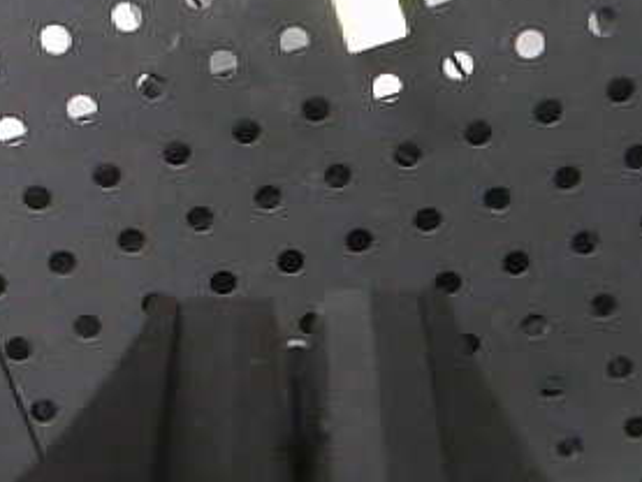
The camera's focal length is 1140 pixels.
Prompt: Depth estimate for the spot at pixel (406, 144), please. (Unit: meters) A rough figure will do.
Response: approximately 0.24 m

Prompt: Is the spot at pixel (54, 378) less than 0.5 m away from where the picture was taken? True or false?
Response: true

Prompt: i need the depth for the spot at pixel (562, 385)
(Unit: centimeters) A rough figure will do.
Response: approximately 27 cm

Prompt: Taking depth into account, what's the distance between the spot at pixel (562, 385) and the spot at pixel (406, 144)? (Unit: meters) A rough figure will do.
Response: approximately 0.07 m

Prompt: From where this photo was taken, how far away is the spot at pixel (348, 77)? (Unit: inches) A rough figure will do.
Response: approximately 9 in

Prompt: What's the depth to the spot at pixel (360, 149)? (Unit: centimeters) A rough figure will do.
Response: approximately 24 cm

